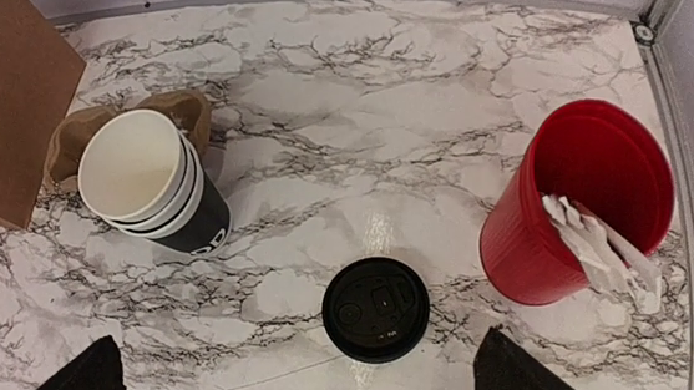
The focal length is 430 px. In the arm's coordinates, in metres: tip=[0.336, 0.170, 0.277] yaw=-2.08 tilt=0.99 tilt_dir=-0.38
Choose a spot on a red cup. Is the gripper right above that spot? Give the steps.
Red cup: at (592, 155)
Spot straight below the gripper: (363, 369)
Gap right in the image ≈ 0.186 m
Gap up in the image ≈ 0.122 m
Image right, in the arm's axes = (cos(yaw), sin(yaw)) = (cos(-2.08), sin(-2.08)) = (-0.487, -0.873)
Image up, in the arm's axes = (-sin(yaw), cos(yaw)) = (0.873, -0.487)
Move = gap right · image right + gap up · image up = 0.186 · (-0.487, -0.873) + 0.122 · (0.873, -0.487) = (0.016, -0.222) m
New position = tip + move = (0.336, 0.170) + (0.016, -0.222) = (0.352, -0.052) m
Distance to move = √(0.016² + (-0.222)²) = 0.223 m
Lined up (within 0.02 m)? 0.223 ≥ 0.02, so no
